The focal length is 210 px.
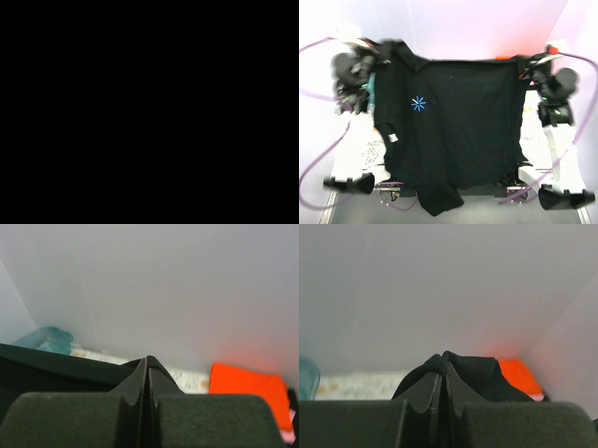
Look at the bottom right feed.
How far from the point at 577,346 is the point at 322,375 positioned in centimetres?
97.5

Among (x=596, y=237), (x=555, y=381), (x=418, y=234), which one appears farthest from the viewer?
(x=555, y=381)

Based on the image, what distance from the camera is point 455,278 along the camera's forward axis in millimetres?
627

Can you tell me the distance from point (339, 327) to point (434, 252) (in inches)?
13.44

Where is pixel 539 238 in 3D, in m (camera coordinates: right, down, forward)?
(0.278, -0.299, 0.642)

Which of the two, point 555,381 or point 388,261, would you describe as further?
point 555,381

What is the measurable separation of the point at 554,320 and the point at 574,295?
0.130 meters

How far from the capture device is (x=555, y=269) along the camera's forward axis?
29.56 inches

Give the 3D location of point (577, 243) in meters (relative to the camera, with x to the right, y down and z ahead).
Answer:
(0.437, -0.311, 0.710)

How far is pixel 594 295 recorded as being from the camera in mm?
817

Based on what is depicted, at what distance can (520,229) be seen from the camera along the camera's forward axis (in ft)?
1.975

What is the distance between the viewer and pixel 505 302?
2.524 ft

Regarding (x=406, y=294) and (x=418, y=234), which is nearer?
(x=418, y=234)

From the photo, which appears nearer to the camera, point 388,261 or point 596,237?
point 388,261

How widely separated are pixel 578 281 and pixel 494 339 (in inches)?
15.79

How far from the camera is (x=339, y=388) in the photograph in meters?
0.679

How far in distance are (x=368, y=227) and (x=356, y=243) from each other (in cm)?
4.4

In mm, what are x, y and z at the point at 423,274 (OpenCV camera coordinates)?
(-71, -171, 579)

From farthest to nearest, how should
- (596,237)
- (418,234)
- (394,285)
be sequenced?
(596,237)
(394,285)
(418,234)

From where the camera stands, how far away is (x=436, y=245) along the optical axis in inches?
21.37

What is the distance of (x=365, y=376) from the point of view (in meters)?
0.746

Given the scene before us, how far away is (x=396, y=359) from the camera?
29.52 inches

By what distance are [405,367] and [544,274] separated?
61.5 cm
